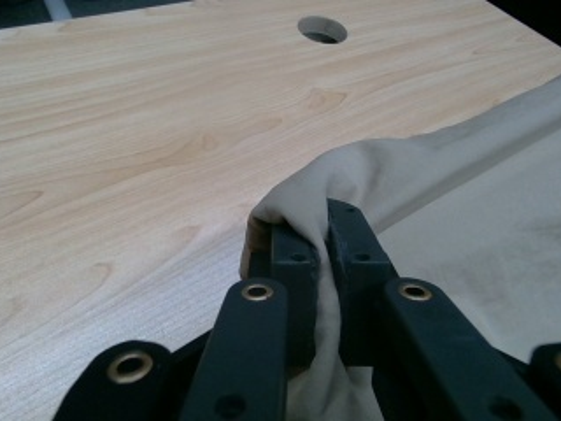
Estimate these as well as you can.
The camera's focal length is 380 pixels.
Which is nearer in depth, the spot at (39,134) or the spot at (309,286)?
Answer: The spot at (309,286).
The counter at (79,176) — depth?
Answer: 0.226 m.
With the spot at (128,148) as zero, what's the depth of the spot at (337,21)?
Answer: 0.138 m.
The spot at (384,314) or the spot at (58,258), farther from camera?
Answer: The spot at (58,258).
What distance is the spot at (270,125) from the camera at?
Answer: 0.278 m.
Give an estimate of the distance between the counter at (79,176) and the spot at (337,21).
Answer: 0.291 m.
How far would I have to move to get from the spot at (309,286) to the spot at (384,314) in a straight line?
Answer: 0.017 m.
